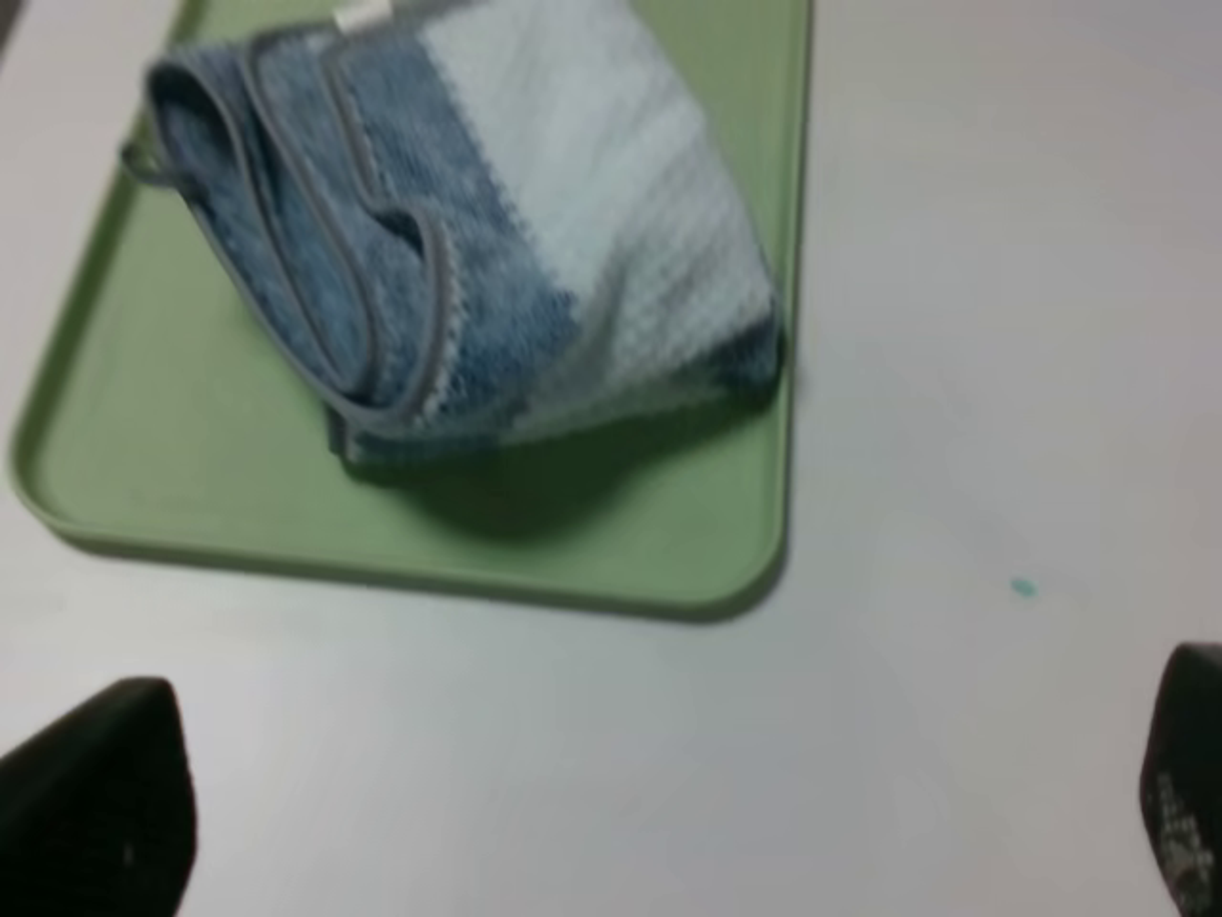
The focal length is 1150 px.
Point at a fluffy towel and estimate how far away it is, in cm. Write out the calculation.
Pixel: (472, 209)
Edge pixels: (229, 269), (725, 166)
Span in pixels = sqrt((725 - 229)**2 + (269 - 166)**2) = 507 px
True span ~ 17.2 cm
Depth = focal length * true span / span in pixels = 1150 * 17.2 / 507 = 39.0 cm
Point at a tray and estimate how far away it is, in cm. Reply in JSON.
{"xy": [167, 444], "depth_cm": 41.2}
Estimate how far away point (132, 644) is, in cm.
38.0
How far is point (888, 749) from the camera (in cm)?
38.7
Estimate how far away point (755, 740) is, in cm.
38.4
